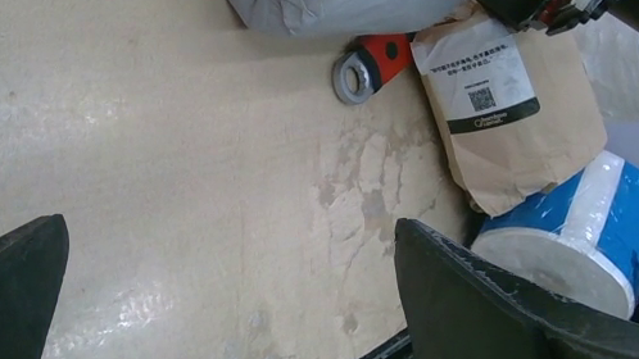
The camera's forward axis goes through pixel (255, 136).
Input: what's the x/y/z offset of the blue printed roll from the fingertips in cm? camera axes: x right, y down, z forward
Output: [21.2, 4.2, 20.8]
